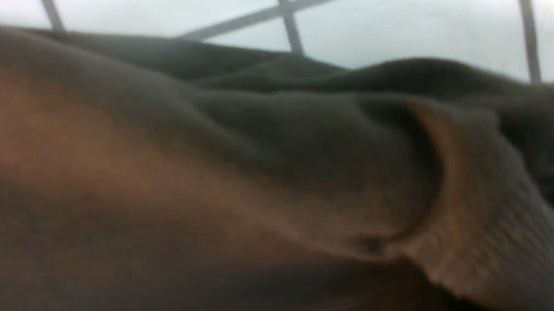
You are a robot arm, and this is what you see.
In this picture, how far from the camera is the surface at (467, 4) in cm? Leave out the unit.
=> 9.8
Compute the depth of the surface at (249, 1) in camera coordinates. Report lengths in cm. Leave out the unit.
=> 10.1
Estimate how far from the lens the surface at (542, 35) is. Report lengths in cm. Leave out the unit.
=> 9.9
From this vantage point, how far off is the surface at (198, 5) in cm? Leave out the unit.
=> 10.2
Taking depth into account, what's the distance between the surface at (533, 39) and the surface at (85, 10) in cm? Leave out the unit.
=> 9.3
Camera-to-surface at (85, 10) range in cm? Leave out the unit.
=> 10.6
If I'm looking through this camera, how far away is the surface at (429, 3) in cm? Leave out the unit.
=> 9.9
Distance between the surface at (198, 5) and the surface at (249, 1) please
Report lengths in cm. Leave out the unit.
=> 1.1
